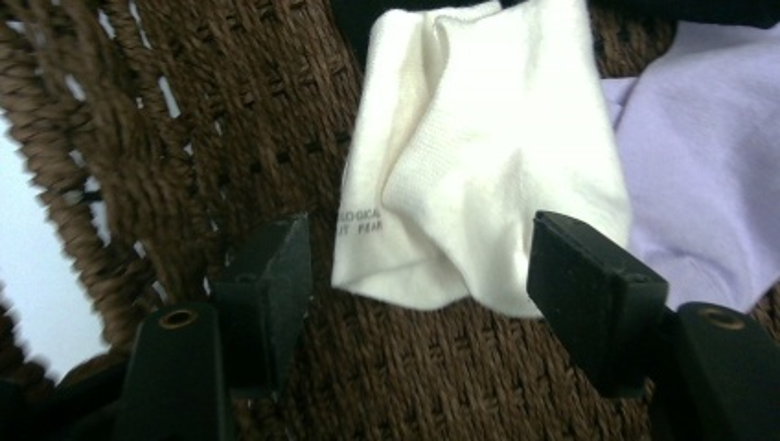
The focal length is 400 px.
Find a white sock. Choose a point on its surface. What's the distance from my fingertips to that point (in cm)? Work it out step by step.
Where the fingertips would meet: at (420, 250), depth ≈ 11.2 cm
White sock: at (510, 153), depth ≈ 13.0 cm
Ahead = object depth - fingertip depth = 13.0 - 11.2 = 1.8 cm
Right of the fingertips ≈ 3.1 cm
Down from the fingertips ≈ -3.0 cm
Distance = √(ahead² + right² + down²) = √(1.8² + 3.1² + (-3.0)²) = 4.7 cm
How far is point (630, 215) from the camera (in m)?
0.117
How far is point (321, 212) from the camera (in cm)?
15.8
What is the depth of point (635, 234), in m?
0.151
